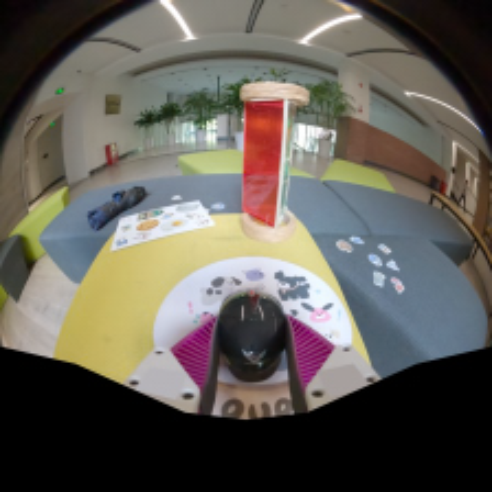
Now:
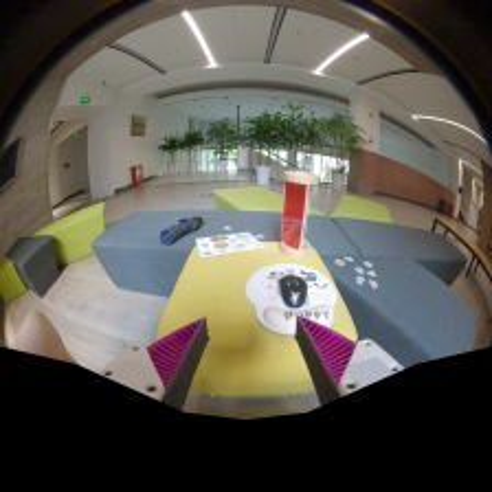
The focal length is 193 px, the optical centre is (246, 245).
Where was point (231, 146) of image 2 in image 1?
[210, 115]
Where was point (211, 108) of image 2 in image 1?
[190, 80]
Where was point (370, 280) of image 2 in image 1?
[392, 277]
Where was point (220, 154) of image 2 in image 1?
[199, 124]
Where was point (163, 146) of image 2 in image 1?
[139, 121]
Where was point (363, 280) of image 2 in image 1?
[383, 277]
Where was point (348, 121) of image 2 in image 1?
[336, 88]
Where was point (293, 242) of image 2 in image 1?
[264, 214]
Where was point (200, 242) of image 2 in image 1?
[123, 224]
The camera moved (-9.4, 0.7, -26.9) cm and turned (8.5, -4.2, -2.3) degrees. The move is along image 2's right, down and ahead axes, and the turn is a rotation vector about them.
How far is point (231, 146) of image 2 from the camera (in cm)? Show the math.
In image 1: (210, 115)
Lens distortion: too large to triangulate
Estimated depth ~ 549.9 cm
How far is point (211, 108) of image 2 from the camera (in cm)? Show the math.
In image 1: (190, 80)
Lens distortion: too large to triangulate
Estimated depth ~ 562.3 cm
